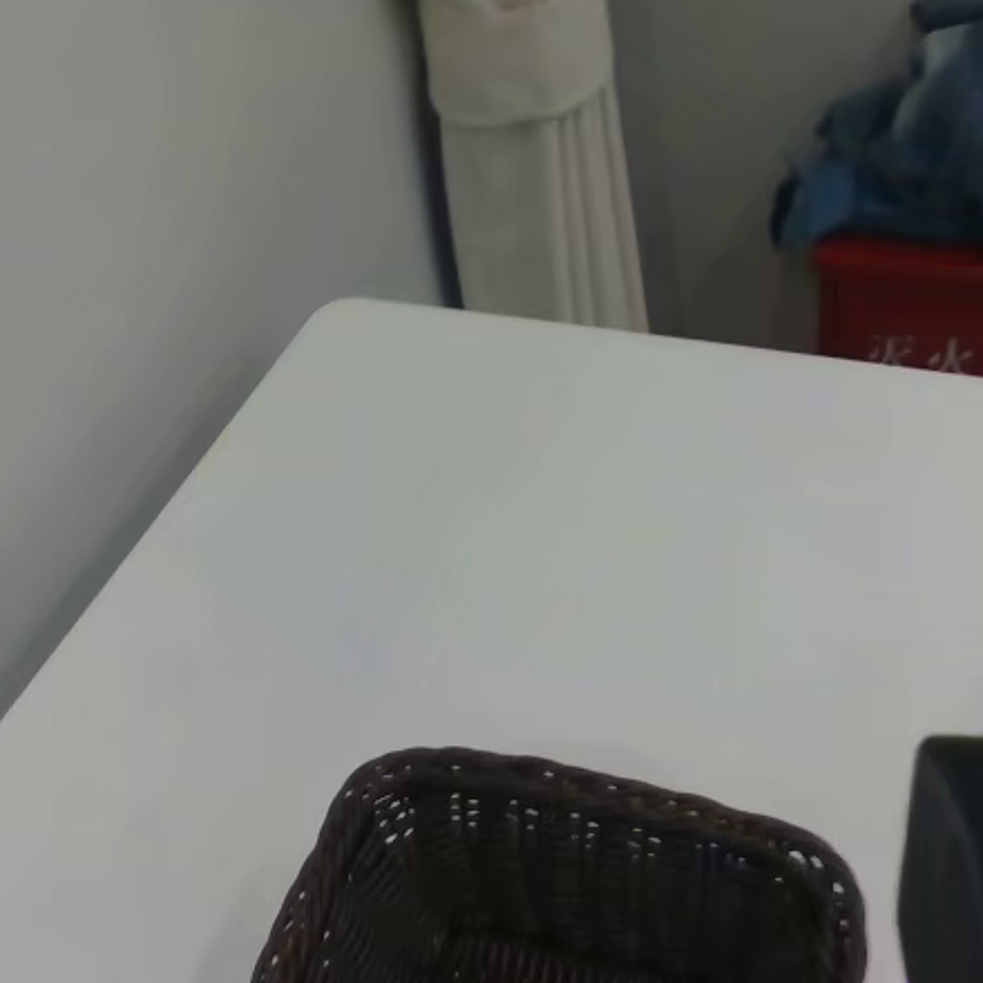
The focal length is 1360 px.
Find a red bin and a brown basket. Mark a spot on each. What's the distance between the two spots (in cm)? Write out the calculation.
Red bin: pixel (919, 307), depth ~ 106.8 cm
Brown basket: pixel (483, 899), depth ~ 56.4 cm
Offset in the image plane ~ 46.7 cm
Depth offset = 106.8 - 56.4 = 50.4 cm
Total distance = sqrt(offset in the image plane**2 + depth offset**2) = sqrt(46.7**2 + 50.4**2) = 68.7 cm
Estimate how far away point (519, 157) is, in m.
1.03
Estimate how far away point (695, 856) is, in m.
0.51
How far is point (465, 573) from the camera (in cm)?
72.0
